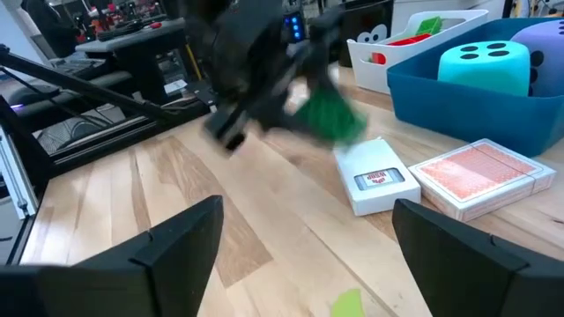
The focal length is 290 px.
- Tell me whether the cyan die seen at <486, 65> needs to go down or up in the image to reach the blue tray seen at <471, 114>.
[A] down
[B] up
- A
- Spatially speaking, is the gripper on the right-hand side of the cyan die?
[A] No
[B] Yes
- A
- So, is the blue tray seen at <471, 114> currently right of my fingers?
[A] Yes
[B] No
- A
